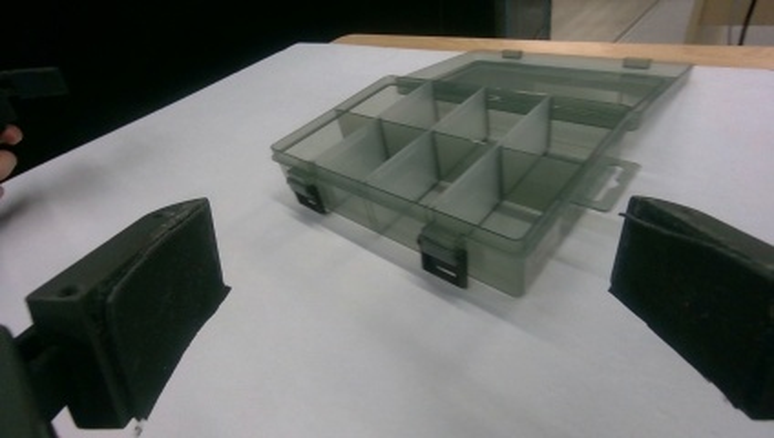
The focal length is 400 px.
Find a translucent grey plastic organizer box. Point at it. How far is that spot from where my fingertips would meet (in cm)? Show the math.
Where the fingertips would meet: pixel (417, 241), depth ≈ 11.2 cm
Translucent grey plastic organizer box: pixel (460, 157), depth ≈ 24.9 cm
Forward = object depth - fingertip depth = 24.9 - 11.2 = 13.7 cm
Right of the fingertips ≈ 3.8 cm
Down from the fingertips ≈ -4.5 cm
Distance = sqrt(forward^2 + right^2 + down^2) = sqrt(13.7^2 + 3.8^2 + (-4.5)^2) = 14.9 cm
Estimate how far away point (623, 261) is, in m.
0.08
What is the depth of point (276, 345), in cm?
20.0
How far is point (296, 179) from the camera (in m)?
0.26
